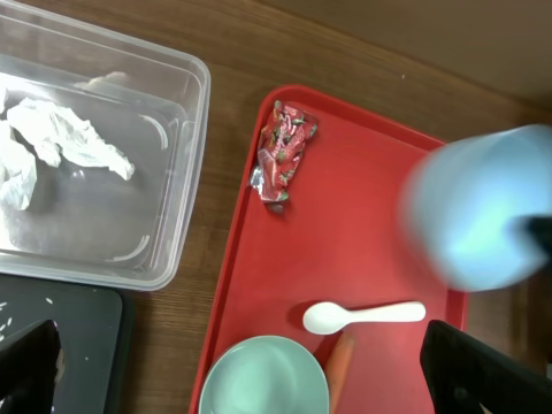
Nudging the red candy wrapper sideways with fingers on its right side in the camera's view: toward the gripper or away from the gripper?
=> toward the gripper
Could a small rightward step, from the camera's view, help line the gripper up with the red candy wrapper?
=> yes
